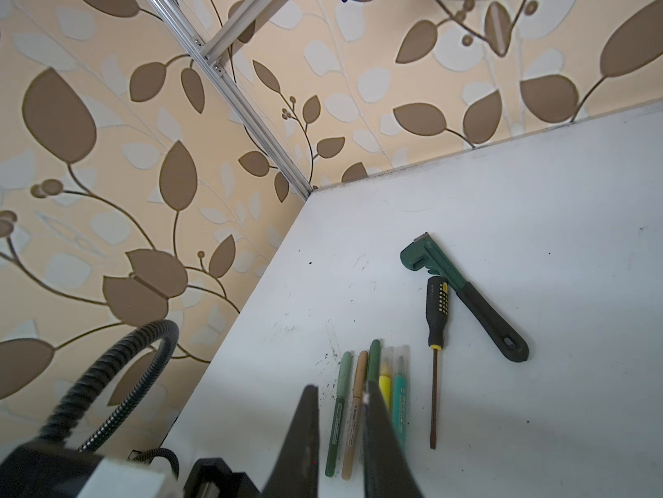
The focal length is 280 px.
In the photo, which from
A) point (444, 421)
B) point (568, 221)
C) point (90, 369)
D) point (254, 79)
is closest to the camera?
point (90, 369)

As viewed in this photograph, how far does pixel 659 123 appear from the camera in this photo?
360mm

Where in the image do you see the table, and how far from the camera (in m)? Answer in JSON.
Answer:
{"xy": [577, 216], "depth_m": 0.350}

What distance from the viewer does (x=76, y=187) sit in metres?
0.52

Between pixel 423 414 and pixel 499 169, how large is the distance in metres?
0.39

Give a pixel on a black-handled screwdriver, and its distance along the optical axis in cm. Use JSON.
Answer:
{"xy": [435, 327], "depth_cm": 35.1}

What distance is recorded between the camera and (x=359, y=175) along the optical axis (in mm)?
770

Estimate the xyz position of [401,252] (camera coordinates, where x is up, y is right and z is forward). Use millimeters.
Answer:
(-4, 117, 457)

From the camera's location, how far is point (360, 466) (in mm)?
324

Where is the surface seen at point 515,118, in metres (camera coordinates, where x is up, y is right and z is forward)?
(0.228, 0.341, 0.502)

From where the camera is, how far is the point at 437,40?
464 millimetres

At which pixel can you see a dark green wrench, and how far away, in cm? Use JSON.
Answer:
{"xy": [460, 289], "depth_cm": 36.6}

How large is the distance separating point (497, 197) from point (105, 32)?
794 mm

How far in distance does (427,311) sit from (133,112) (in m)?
0.68

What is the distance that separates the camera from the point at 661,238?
11.19 inches

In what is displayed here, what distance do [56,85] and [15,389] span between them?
0.48 metres

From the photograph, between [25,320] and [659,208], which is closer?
[659,208]

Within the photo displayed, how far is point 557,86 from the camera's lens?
1.446ft

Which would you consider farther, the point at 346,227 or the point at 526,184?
the point at 346,227

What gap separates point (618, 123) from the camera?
15.62 inches
